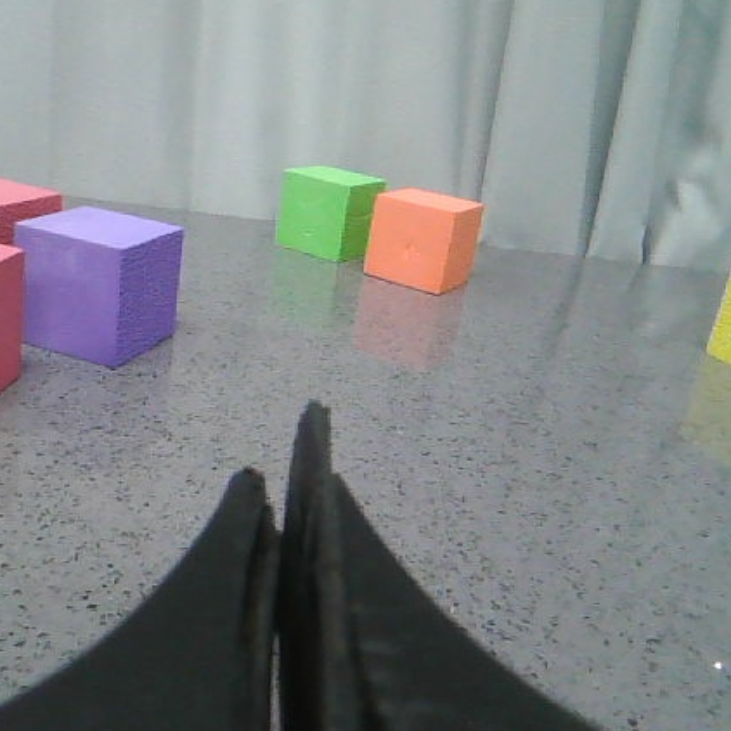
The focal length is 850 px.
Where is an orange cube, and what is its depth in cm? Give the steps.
Position in the image: (423, 239)
Edges: (371, 229), (474, 251)
Apparent span = √((474 − 371)² + (251 − 229)²) = 105 px
Actual span ≈ 7.9 cm
Depth = focal length × actual span / apparent span = 850 × 7.9 / 105 = 64.0 cm
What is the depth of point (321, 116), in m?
0.740
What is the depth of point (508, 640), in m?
0.260
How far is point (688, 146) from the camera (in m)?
0.774
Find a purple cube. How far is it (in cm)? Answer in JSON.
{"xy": [99, 265], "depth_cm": 39.6}
